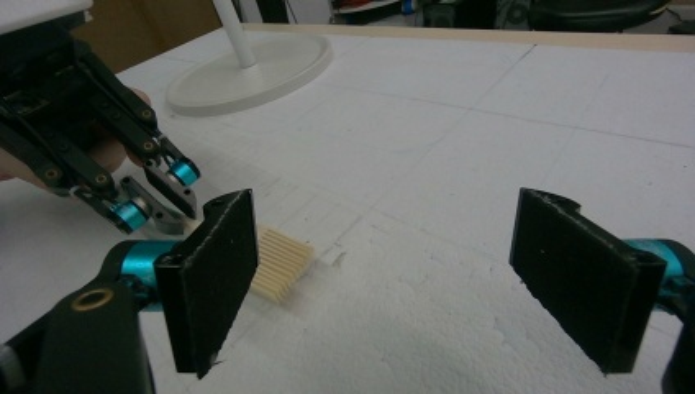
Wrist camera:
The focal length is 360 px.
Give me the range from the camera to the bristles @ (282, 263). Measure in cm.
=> 17.1 cm
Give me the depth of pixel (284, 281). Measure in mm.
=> 164 mm
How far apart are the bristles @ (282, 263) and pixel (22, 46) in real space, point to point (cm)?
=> 17.4 cm
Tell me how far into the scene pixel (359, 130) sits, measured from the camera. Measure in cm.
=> 28.2 cm
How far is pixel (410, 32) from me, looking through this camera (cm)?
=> 43.8 cm
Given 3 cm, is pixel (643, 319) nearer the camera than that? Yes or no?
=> No
